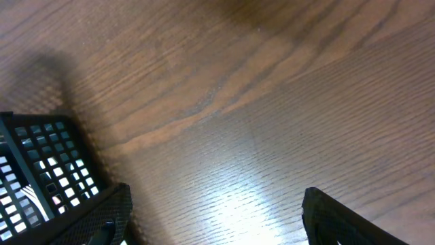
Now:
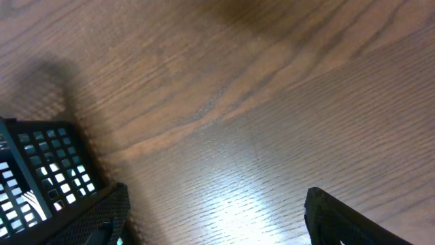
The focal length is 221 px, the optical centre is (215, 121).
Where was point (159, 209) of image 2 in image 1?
[158, 203]
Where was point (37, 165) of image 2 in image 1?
[34, 159]
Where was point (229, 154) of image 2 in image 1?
[228, 148]
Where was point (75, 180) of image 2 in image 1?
[74, 174]
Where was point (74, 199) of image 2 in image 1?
[73, 193]
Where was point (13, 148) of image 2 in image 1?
[10, 142]
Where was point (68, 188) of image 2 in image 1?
[66, 182]
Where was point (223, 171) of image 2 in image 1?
[222, 164]
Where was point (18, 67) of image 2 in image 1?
[15, 60]
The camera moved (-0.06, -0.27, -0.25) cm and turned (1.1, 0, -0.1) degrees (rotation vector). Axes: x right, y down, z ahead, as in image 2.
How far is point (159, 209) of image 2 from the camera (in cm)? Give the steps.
In image 1: (158, 203)
Lens distortion: small
Without the rotation = (158, 203) rotated by (-1.1, 0, 0.1) degrees = (157, 208)
Disparity in x = 157 - 159 = -2 px, too small to triangulate
Estimated depth ≈ 27.0 cm
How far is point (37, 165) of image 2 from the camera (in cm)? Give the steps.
In image 1: (34, 159)
Lens distortion: small
Without the rotation = (34, 159) rotated by (-1.1, 0, 0.1) degrees = (33, 163)
Disparity in x = 33 - 37 = -4 px, too small to triangulate
Estimated depth ≈ 20.4 cm
